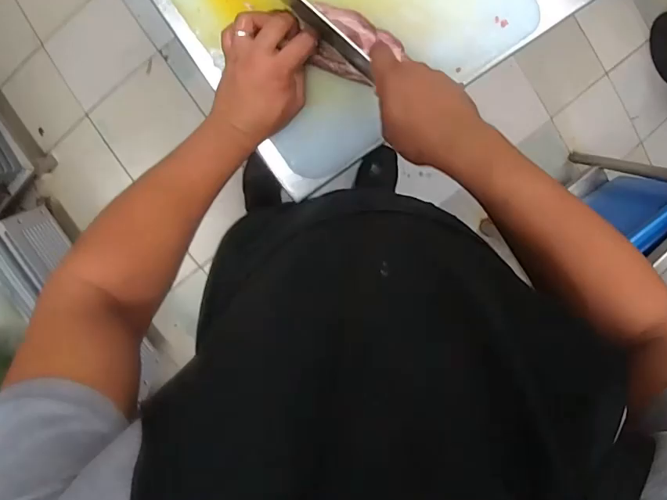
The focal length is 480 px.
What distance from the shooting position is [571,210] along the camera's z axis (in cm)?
36.7

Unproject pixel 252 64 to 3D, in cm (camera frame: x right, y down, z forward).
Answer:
(-8.3, -18.6, 45.7)

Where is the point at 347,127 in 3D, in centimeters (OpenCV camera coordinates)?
(1.6, -14.7, 56.8)

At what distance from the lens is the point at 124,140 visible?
1.34 meters

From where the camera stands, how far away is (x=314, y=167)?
1.858 feet

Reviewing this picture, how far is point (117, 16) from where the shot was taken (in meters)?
1.25

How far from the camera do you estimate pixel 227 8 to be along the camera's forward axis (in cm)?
49.9

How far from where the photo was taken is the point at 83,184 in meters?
1.34

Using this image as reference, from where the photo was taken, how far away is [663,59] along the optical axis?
140.3 cm

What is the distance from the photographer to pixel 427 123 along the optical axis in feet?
1.37

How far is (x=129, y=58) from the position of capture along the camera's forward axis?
128.5 centimetres

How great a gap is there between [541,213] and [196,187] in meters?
0.31

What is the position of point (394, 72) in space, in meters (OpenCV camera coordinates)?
(0.056, -0.166, 0.427)
